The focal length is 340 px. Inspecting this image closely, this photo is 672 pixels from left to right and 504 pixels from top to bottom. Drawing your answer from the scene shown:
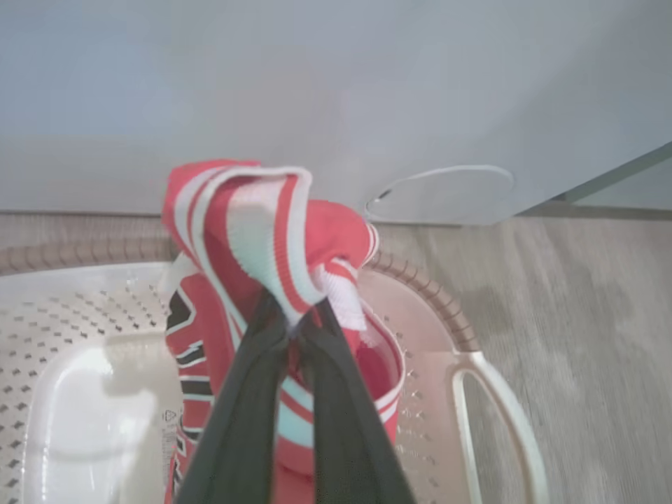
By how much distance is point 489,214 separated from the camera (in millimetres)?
358

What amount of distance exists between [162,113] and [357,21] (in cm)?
9.8

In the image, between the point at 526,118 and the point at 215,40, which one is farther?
the point at 526,118

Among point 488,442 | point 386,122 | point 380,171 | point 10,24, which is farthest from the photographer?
point 488,442

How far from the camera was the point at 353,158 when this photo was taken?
0.22 m

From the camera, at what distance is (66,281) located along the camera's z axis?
170 millimetres

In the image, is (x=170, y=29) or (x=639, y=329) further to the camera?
(x=639, y=329)

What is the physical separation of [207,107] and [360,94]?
7.2cm

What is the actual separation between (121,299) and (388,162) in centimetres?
19.6

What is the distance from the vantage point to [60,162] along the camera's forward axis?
18.6 centimetres

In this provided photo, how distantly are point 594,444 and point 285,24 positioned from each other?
0.52 metres

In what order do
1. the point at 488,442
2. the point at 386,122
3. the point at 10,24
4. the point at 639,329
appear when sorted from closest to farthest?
1. the point at 10,24
2. the point at 386,122
3. the point at 488,442
4. the point at 639,329

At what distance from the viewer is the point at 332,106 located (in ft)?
0.54

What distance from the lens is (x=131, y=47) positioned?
118mm

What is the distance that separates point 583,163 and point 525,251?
0.22 m

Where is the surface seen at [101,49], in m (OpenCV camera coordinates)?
(-0.087, -0.076, 0.117)

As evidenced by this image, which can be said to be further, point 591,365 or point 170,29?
point 591,365

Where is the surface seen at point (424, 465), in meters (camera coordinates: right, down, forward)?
(0.051, 0.124, 0.206)

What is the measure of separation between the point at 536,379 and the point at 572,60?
366 mm

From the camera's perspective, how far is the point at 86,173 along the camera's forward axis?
7.94 inches

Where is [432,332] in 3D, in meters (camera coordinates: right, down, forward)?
(0.053, 0.045, 0.200)

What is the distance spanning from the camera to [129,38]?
11.4 centimetres

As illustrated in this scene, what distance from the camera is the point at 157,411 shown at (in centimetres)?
27.0
